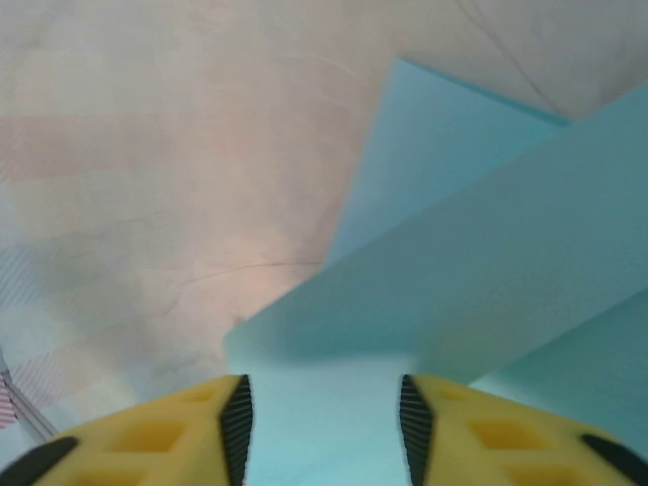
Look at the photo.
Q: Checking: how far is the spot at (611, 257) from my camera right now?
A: 7.4 centimetres
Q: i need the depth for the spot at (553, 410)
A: 8.9 centimetres
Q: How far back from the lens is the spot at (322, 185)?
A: 11.4 centimetres
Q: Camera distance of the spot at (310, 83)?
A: 10.7 centimetres
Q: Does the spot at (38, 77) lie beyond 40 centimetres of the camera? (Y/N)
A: N
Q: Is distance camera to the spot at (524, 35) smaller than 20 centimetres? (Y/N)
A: Y
